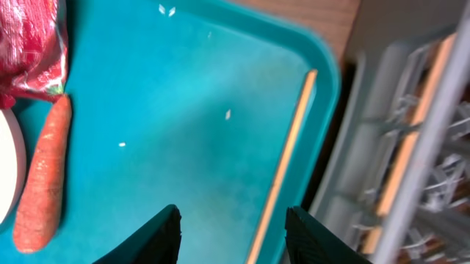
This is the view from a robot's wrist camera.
**In a straight line, is the teal tray at (186, 78) more than 25 centimetres from where the gripper's fingertips are?
1) No 2) Yes**
1

**If we want the gripper farther from the white bowl at (12, 142), do we nudge it right or left?
1) left 2) right**
2

**Does moving the gripper forward 14 centimetres result in the fingertips passing the white bowl at (12, 142)?
1) Yes 2) No**
1

**Assuming the teal tray at (186, 78) stays put, should the white bowl at (12, 142) be carried down or up in the picture to reach it?
1) up 2) down**
1

